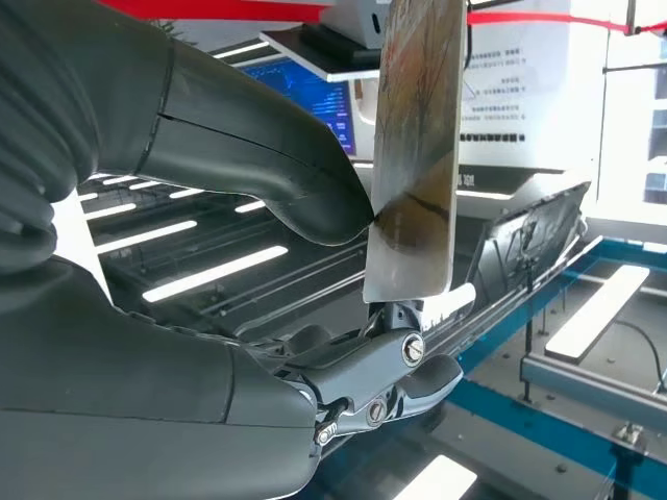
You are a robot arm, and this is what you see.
Q1. Tell me the distance from the viewpoint to the surface at (503, 40).
A1. roughly 5.42 m

Q2. Tell me the distance from the viewpoint to the surface at (476, 214).
A2. roughly 6.23 m

Q3. Tell me the distance from the viewpoint to the surface at (505, 101).
A3. roughly 5.58 m

Q4. Tell me the distance from the viewpoint to the surface at (535, 43).
A4. roughly 5.15 m

Q5. Tell me the distance from the viewpoint to the surface at (551, 134).
A5. roughly 5.27 m

Q6. Tell me the distance from the viewpoint to the surface at (529, 166).
A6. roughly 5.55 m

Q7. Depth to the surface at (505, 126), please.
A7. roughly 5.67 m

Q8. What is the direct line distance between the surface at (551, 134) and the surface at (535, 43)?
A8. roughly 1.09 m

